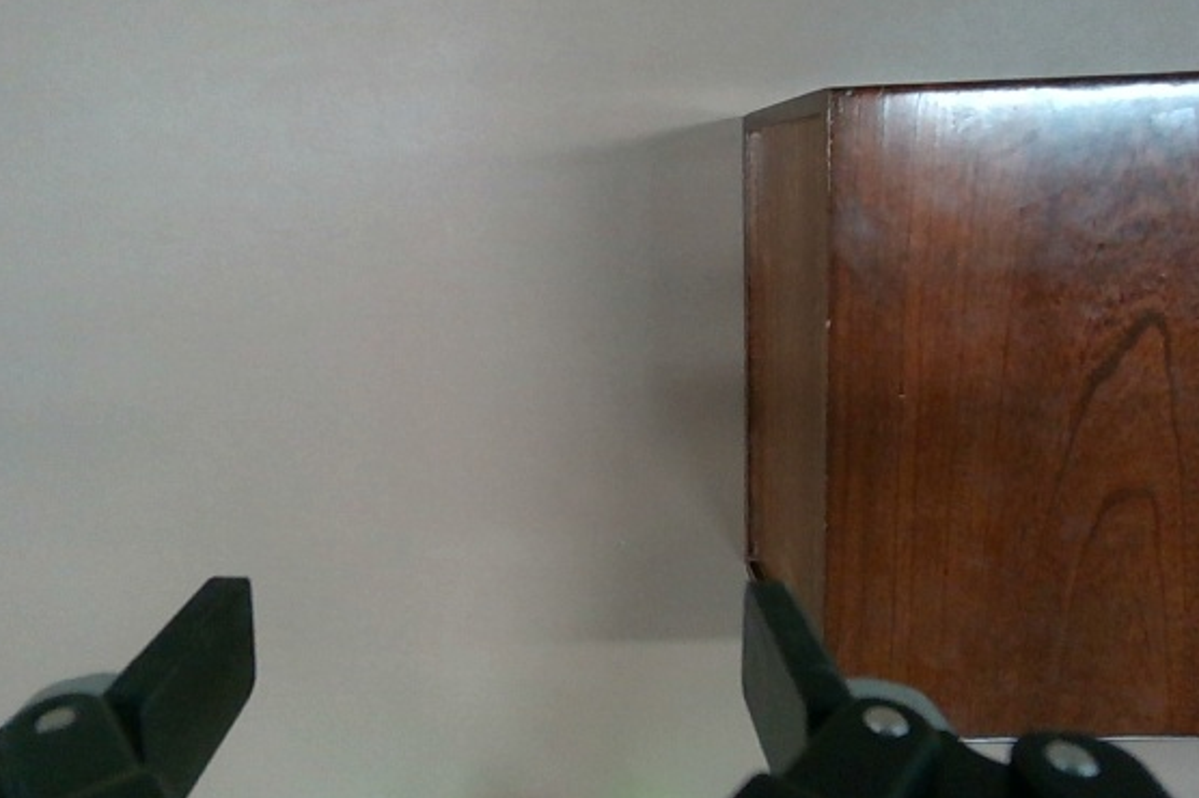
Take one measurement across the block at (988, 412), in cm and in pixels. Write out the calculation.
Physical size ≈ 33.6 cm
Edges: (988, 83), (988, 734)
Apparent size = 734 - 83 = 651 px
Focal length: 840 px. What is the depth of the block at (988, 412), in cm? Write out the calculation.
Depth = focal length × physical size / apparent size = 840 × 33.6 / 651 = 43.4 cm
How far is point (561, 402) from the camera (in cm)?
63.8
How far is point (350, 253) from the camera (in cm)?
62.6
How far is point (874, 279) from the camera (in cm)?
40.5
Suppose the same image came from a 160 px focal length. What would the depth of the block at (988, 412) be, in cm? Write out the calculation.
Depth = focal length × physical size / apparent size = 160 × 33.6 / 651 = 8.3 cm
